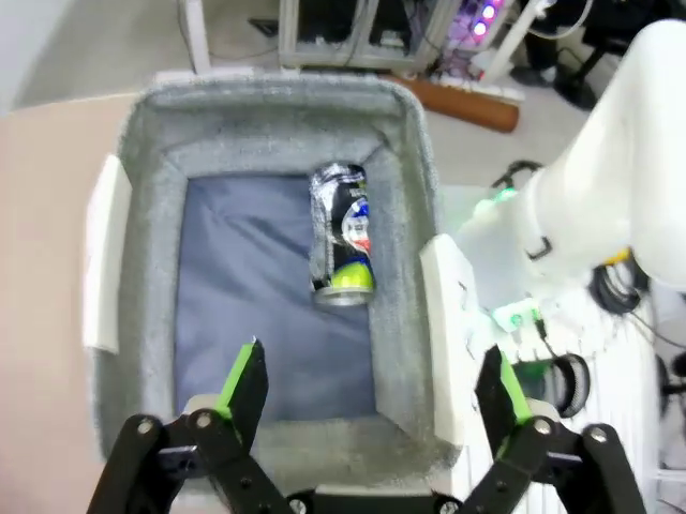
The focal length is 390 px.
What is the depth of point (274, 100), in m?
0.285
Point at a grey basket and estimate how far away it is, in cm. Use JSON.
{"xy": [268, 102], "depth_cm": 28.7}
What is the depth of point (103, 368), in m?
0.200
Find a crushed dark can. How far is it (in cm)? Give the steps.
Location: (340, 241)
Edges: (334, 163), (344, 305)
Apparent size = sqrt((344 - 334)^2 + (305 - 163)^2) = 142 px
Physical size: about 11.7 cm
Depth = focal length * physical size / apparent size = 390 * 11.7 / 142 = 32.1 cm
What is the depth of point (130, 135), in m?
0.242
